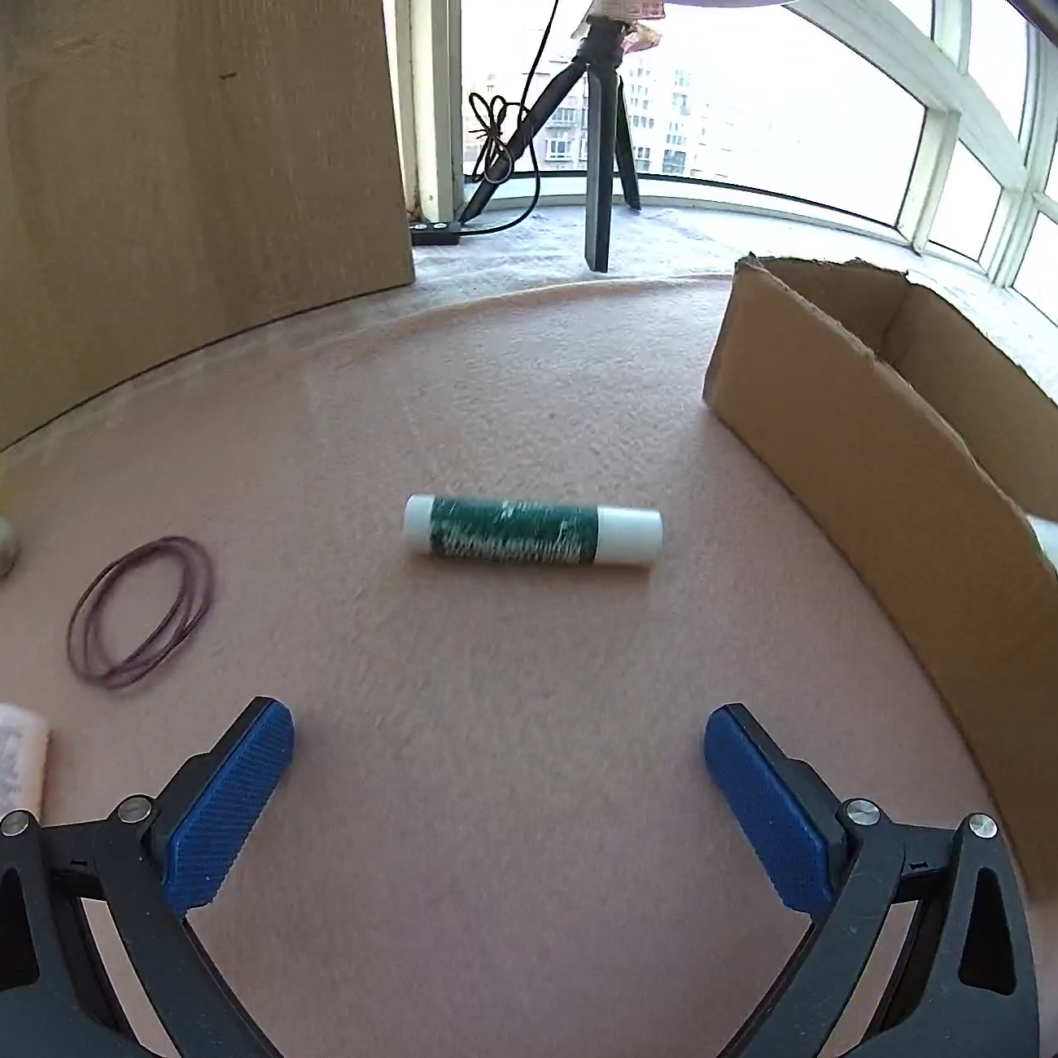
Prompt: If I pad the canvas so the cardboard box at column 887, row 413 ends up centred, which side needs the extra padding, left or right? Format: JSON
Response: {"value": "right"}

Prompt: If this photo were cut into a left photo and a right photo, which one, right or left, would the cardboard box at column 887, row 413 mostly be missing from? Format: JSON
Response: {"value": "left"}

